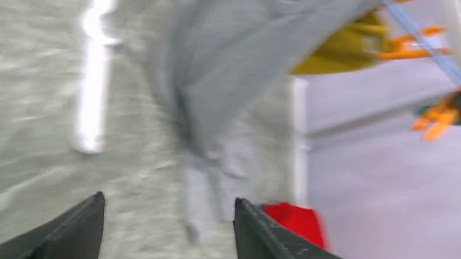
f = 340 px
### How far is the orange clip at (442, 115) beyond where the jaws currently end, along the gripper axis? Answer in a sentence.
Along where the gripper points, the separation between its tips and the orange clip at (442, 115) is 173 millimetres.

### Is the orange clip at (442, 115) right of the gripper or left of it? Answer in a sentence.
To bring the tool in line with the orange clip at (442, 115), nudge it right.

